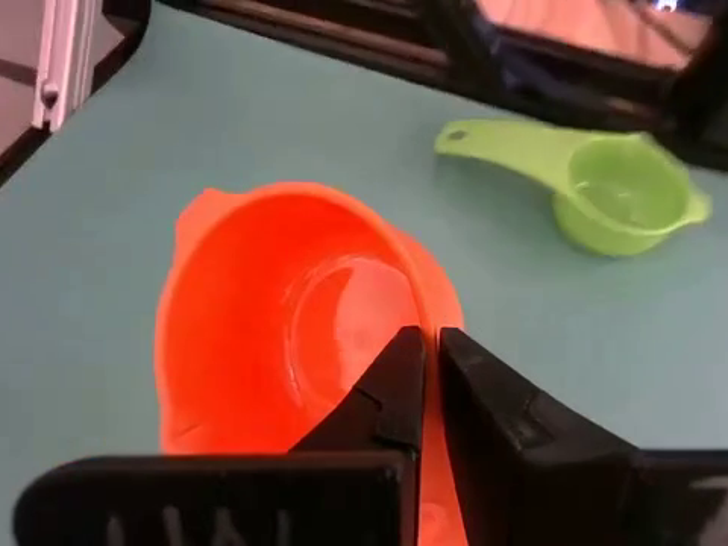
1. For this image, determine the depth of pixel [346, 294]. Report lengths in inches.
approximately 5.6 in
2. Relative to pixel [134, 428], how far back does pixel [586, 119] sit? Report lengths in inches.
approximately 3.5 in
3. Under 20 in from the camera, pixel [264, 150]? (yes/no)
yes
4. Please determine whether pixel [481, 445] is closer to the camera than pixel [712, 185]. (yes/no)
yes
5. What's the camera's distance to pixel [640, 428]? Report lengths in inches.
approximately 8.3 in
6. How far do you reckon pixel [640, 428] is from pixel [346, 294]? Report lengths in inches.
approximately 6.2 in
